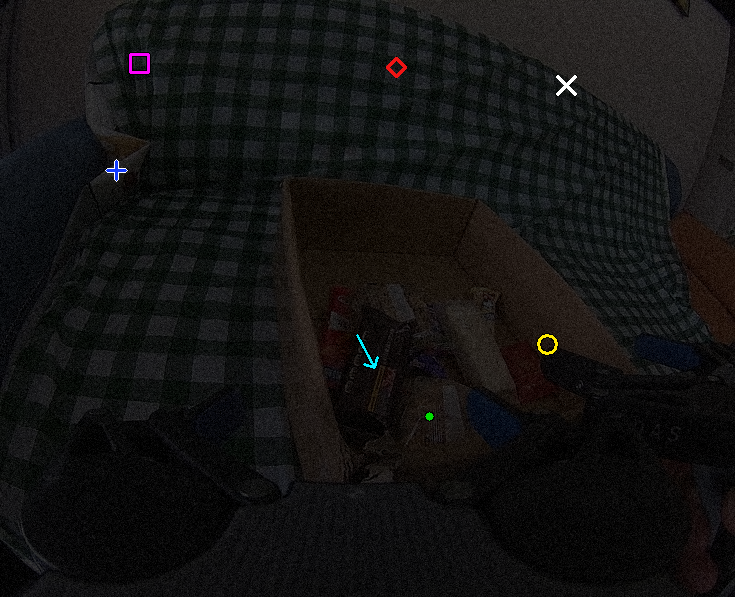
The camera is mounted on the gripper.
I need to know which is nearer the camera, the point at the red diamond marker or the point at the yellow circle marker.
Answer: The point at the yellow circle marker
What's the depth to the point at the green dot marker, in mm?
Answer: 242 mm
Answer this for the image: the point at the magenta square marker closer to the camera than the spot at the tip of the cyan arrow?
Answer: No
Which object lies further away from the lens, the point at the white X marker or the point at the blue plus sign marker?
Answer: The point at the white X marker
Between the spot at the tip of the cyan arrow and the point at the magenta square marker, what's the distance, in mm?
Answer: 631 mm
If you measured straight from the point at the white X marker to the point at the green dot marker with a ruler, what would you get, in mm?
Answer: 926 mm
